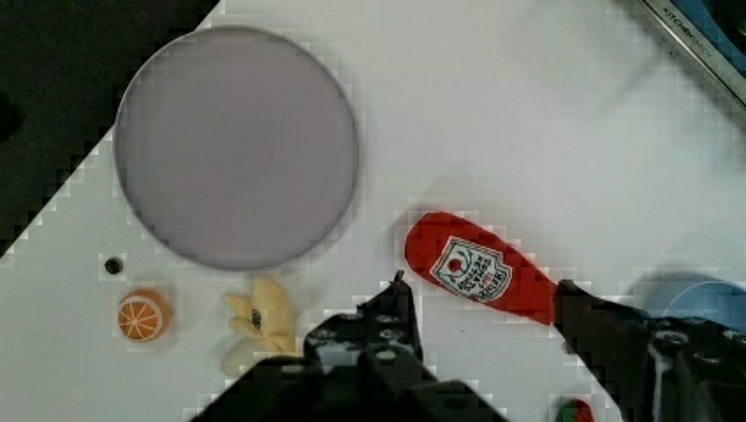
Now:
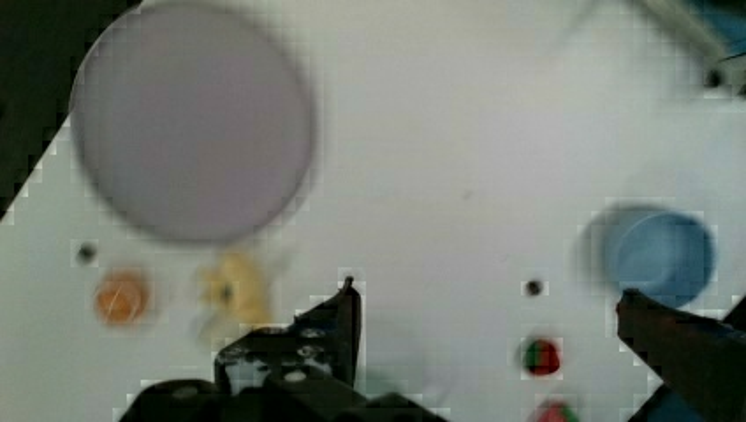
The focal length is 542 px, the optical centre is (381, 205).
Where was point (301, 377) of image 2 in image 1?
on the gripper
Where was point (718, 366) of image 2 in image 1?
on the gripper
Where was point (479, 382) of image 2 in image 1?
hidden
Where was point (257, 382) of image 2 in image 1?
on the gripper
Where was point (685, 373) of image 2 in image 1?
on the gripper
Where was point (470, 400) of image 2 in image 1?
hidden
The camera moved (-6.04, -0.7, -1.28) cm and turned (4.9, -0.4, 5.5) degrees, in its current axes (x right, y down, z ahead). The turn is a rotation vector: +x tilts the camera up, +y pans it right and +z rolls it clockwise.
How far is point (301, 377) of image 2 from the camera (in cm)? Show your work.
Same point in image 1: it moves with the camera, so can't triangulate
Depth by eye ≈ 10.1 cm
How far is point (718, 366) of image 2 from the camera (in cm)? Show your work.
Same point in image 1: it moves with the camera, so can't triangulate
Depth by eye ≈ 12.2 cm
